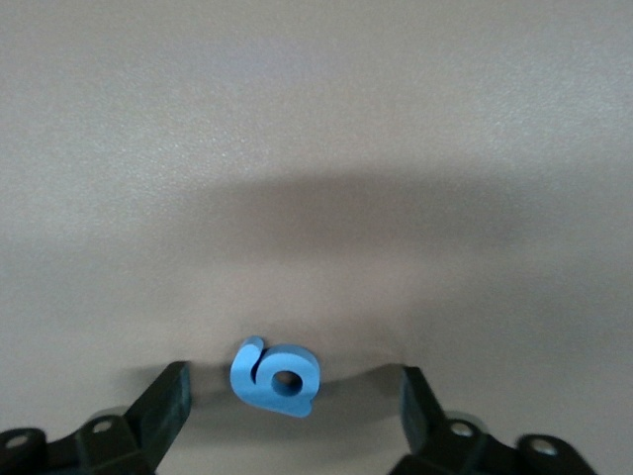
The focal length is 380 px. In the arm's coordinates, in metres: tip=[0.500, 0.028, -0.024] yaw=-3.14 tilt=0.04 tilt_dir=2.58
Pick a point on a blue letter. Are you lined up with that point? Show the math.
Blue letter: at (276, 376)
Spot straight below the gripper: (295, 386)
Offset right in the image ≈ -0.007 m
Offset up in the image ≈ 0.012 m
Image right, in the arm's axes = (cos(yaw), sin(yaw)) = (cos(-3.14), sin(-3.14)) = (-1.000, -0.002)
Image up, in the arm's axes = (-sin(yaw), cos(yaw)) = (0.002, -1.000)
Move = offset right × image right + offset up × image up = -0.007 × (-1.000, -0.002) + 0.012 × (0.002, -1.000) = (0.007, -0.012) m
Goal = tip + move = (0.500, 0.028) + (0.007, -0.012) = (0.507, 0.016) m
Distance to move = √(0.007² + (-0.012)²) = 0.014 m
Lined up (within 0.02 m)? 0.014 < 0.02, so yes
